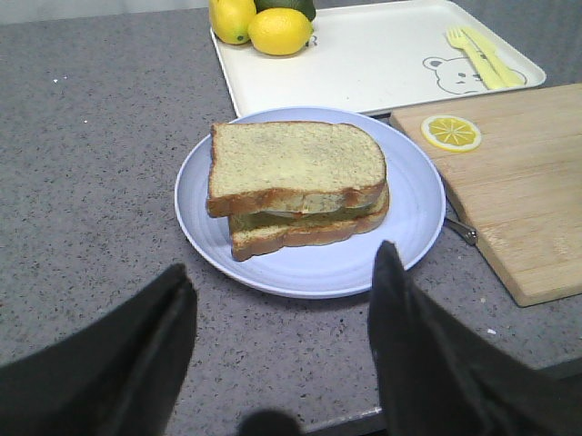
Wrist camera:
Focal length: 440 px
**Question:** How wide is the sandwich from the gripper's point of view (metres)? Round it. Answer in a sentence.
**Answer:** From the image, the width of the sandwich is estimated at 0.14 metres.

**Question:** How far away from the viewer does the sandwich sit (metres)? Round it. Answer in a sentence.
**Answer:** The picture puts the sandwich at a depth of 0.33 metres.

